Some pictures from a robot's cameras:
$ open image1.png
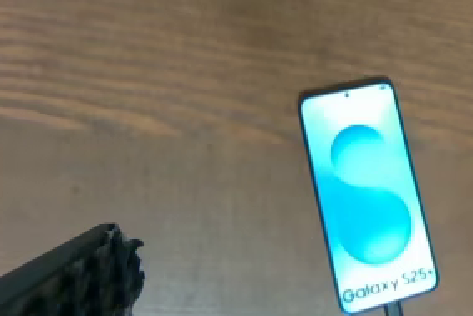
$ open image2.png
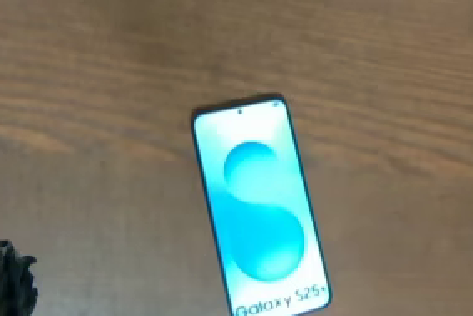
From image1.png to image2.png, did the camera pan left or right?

right

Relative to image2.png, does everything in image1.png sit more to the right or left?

right

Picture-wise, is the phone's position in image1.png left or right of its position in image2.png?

right

